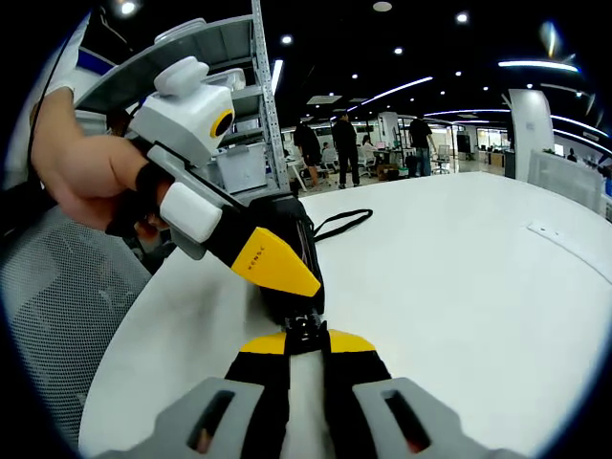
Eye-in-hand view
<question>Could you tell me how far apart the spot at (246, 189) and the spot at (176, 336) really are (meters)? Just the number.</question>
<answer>1.077</answer>
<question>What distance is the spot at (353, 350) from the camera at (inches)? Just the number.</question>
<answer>3.2</answer>
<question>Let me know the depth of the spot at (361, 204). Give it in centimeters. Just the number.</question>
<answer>39.4</answer>
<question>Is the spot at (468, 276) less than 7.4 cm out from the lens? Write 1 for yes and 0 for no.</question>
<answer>0</answer>
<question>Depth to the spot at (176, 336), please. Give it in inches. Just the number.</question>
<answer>5.1</answer>
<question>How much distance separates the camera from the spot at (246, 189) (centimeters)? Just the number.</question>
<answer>111.5</answer>
